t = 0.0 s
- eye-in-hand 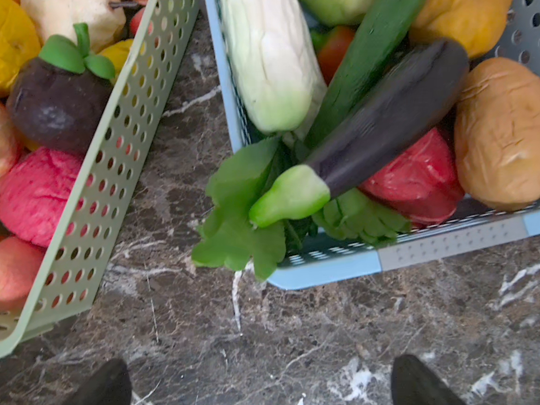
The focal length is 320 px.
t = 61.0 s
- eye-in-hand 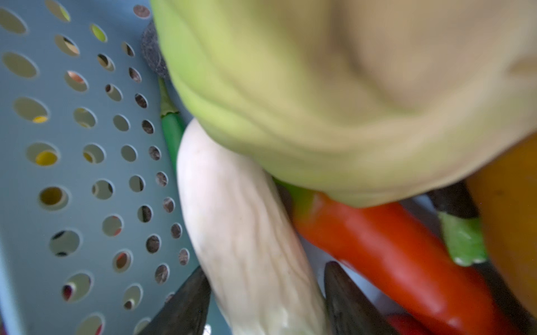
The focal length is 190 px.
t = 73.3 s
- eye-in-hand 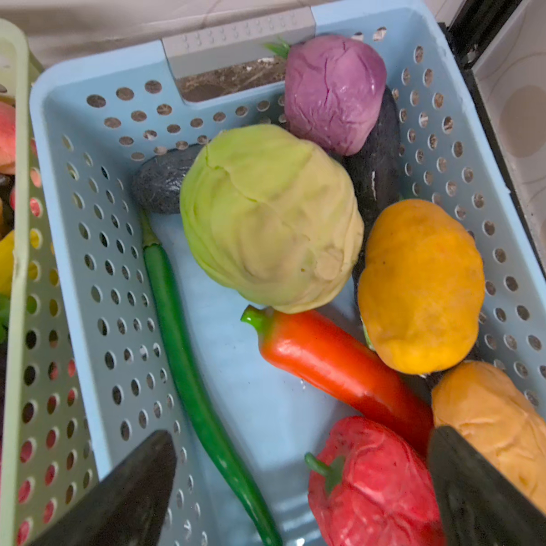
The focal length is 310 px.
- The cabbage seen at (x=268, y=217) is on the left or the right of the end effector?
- Left
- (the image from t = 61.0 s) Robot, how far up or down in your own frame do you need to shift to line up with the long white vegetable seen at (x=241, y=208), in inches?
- 1.6 inches up
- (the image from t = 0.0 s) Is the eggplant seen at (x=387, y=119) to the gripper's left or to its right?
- Right
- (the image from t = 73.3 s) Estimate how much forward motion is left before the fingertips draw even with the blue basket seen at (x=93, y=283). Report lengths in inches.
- 2.5 inches
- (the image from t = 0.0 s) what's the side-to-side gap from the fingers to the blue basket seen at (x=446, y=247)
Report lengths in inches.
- 3.9 inches right
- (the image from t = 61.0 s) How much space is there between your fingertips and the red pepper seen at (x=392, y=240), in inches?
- 2.3 inches
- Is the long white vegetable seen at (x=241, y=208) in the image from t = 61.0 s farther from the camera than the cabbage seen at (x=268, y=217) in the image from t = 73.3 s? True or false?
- False
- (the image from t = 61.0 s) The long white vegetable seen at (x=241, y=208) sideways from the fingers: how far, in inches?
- 0.4 inches left
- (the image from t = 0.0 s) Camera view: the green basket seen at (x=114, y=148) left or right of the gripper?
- Left
